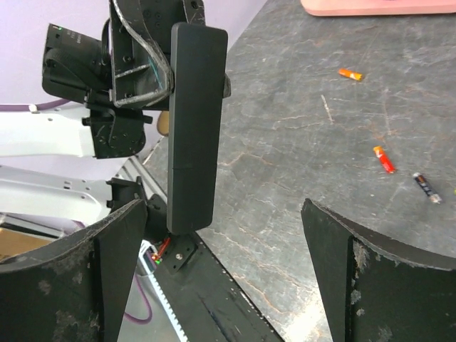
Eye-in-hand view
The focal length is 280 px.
How far must I translate sideways so my jaws align with the dark battery?
(A) 9 inches to the right
(B) 9 inches to the left
Answer: A
From the tips of the fingers, how far forward along the approach axis is the dark battery?
(A) 10 inches
(B) 5 inches
(C) 50 inches
(D) 23 inches
Answer: B
